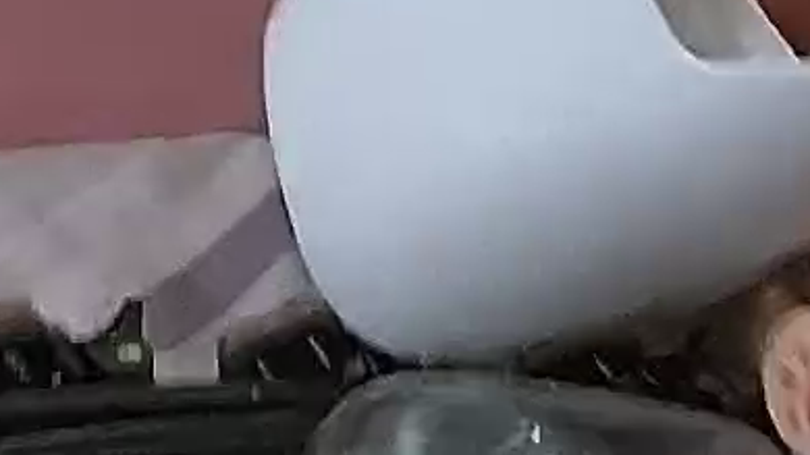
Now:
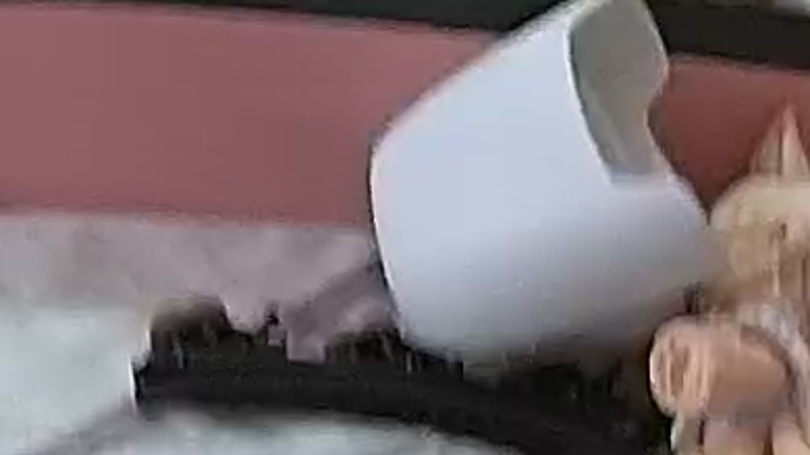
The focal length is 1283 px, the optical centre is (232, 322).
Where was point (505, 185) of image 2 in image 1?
[498, 58]
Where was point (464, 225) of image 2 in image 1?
[432, 131]
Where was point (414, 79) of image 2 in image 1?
out of view
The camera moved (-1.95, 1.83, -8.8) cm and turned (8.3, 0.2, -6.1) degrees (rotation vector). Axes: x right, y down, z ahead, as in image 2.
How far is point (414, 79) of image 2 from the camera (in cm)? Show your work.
In image 1: out of view, so can't triangulate
Depth by eye ≈ 22.5 cm
